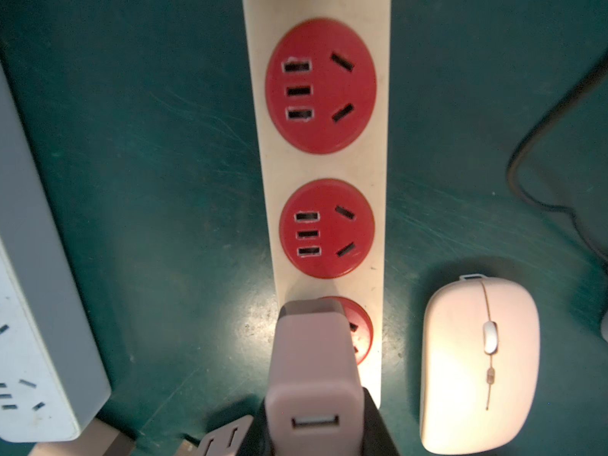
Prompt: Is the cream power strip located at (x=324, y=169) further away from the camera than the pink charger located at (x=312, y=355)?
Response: yep

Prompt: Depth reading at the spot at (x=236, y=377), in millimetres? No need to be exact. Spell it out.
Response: one hundred fifty-three millimetres

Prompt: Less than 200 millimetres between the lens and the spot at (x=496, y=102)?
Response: yep

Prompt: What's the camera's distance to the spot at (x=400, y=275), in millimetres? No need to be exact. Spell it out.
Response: one hundred thirty-two millimetres

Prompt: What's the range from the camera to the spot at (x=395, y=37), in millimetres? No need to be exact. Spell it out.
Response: one hundred eight millimetres

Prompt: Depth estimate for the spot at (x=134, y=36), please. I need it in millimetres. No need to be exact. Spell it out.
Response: one hundred fourteen millimetres

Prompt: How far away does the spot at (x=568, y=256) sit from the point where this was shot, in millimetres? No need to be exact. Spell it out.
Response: one hundred twenty-five millimetres

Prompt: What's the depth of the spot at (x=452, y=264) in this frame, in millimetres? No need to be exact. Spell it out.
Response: one hundred twenty-nine millimetres

